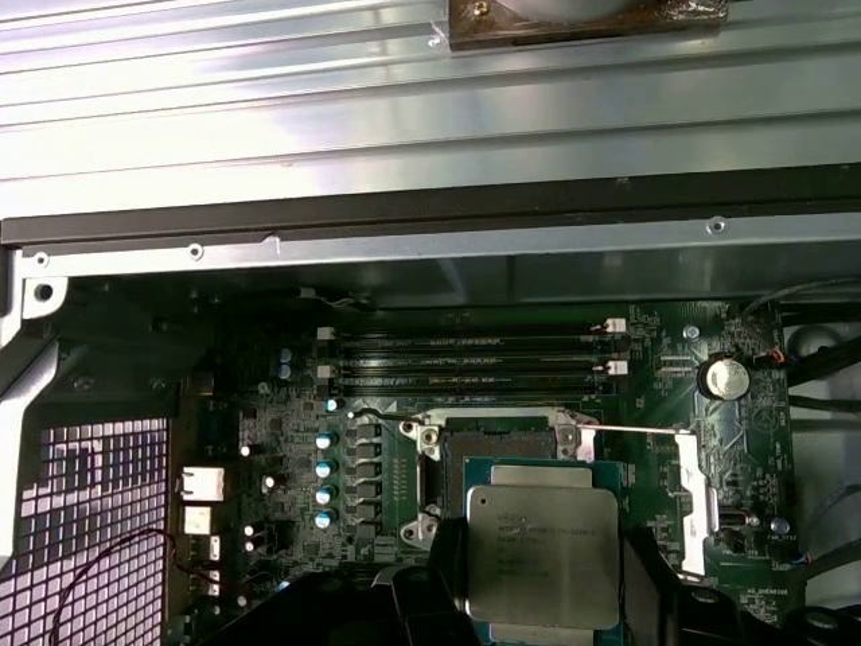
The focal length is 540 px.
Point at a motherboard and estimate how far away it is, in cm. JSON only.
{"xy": [354, 420], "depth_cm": 28.8}
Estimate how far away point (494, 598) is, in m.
0.145
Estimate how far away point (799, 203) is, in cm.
12.4
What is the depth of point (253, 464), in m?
0.297
